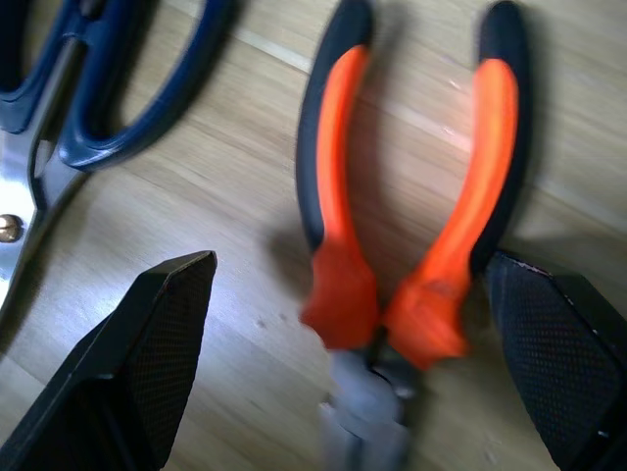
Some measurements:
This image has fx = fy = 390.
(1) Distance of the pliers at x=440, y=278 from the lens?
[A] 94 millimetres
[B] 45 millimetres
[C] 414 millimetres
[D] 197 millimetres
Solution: A
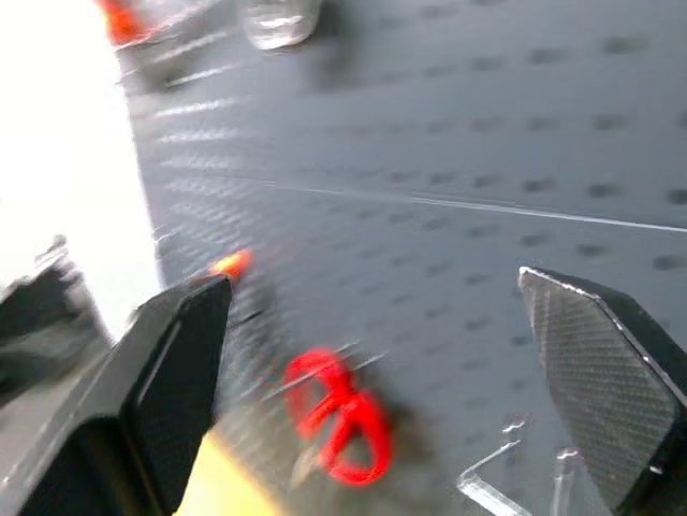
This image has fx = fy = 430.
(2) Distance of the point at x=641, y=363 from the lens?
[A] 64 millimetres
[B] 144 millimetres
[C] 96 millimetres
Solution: A
